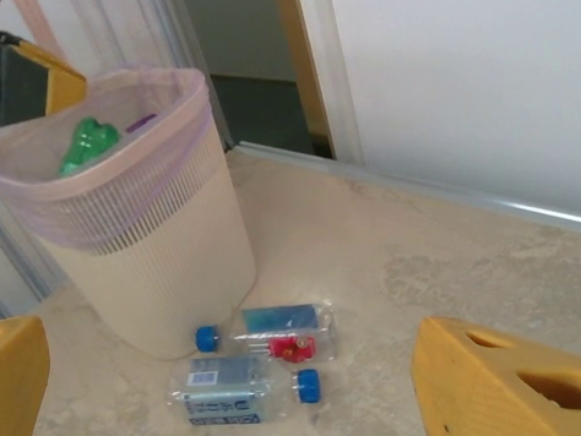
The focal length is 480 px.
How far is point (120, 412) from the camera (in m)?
0.573
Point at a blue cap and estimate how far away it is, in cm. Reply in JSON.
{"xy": [309, 391], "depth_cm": 48.4}
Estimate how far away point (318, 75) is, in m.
0.879
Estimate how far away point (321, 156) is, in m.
0.996
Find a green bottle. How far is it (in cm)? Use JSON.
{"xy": [94, 137], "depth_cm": 65.2}
